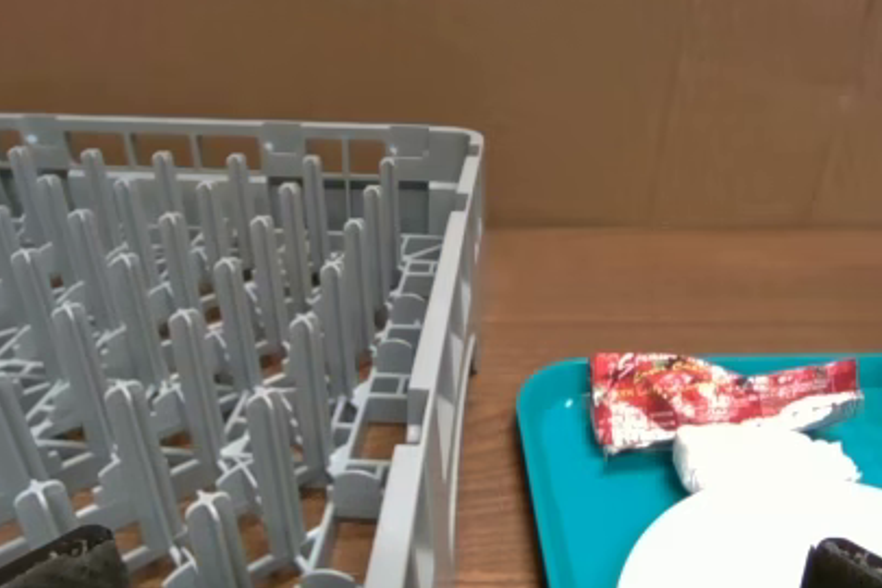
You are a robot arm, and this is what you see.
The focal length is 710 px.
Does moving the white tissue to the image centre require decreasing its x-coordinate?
Yes
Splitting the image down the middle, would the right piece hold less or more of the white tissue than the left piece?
More
